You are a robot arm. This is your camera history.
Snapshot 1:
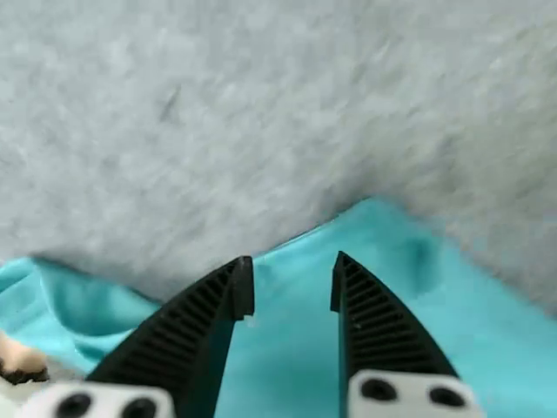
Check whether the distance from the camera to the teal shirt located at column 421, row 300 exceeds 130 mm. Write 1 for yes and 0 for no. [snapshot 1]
1

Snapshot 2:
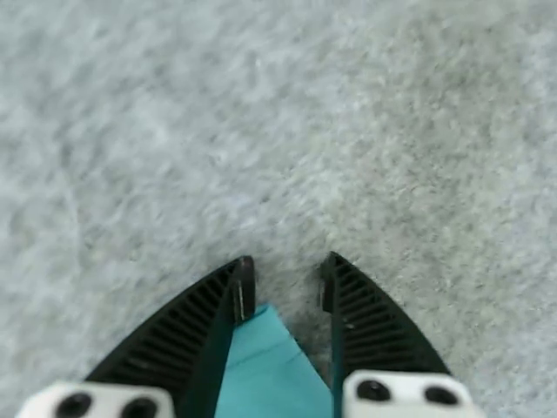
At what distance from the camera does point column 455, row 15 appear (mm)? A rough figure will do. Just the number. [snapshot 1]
124

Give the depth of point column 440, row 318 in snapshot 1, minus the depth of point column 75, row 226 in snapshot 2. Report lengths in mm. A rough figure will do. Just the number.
78

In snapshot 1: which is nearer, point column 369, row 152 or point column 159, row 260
point column 369, row 152

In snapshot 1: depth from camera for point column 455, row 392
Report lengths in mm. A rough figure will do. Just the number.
75

